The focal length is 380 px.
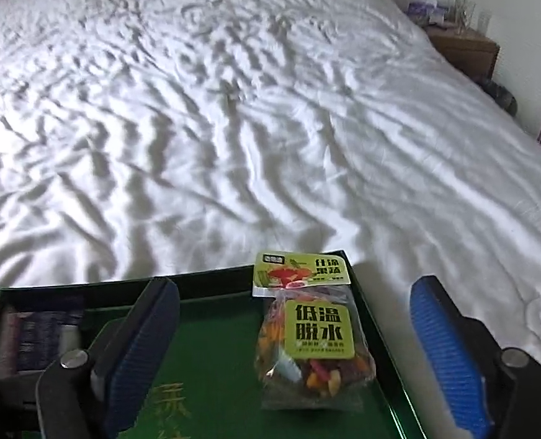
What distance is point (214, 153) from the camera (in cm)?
44.6

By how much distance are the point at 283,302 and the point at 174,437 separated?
0.121m

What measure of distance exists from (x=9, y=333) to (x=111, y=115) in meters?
0.370

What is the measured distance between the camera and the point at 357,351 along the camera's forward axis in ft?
0.689

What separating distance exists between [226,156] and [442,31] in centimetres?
132.1

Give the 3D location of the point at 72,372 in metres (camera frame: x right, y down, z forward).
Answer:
(-0.042, 0.034, 0.070)

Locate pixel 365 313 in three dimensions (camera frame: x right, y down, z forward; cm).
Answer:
(6.8, 7.0, 26.9)

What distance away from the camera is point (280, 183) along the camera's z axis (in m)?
0.404

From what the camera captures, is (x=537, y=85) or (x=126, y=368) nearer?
(x=126, y=368)

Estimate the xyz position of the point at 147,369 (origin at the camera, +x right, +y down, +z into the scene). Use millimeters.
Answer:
(-30, 37, 85)

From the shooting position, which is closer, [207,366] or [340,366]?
[340,366]

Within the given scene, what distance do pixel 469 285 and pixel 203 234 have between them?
9.57 inches

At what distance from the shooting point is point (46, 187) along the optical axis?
385 mm

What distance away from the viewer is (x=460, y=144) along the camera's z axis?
451 millimetres

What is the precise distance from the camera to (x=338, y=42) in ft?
2.563

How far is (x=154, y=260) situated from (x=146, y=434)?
5.94 inches

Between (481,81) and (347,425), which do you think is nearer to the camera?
(347,425)

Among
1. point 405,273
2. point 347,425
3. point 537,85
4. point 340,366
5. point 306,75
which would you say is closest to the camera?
point 340,366

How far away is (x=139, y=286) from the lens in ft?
0.930

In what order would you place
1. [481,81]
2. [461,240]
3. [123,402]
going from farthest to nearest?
1. [481,81]
2. [461,240]
3. [123,402]

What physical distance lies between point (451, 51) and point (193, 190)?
4.430ft

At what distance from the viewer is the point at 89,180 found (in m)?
0.399

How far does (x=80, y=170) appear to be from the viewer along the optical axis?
1.349 feet
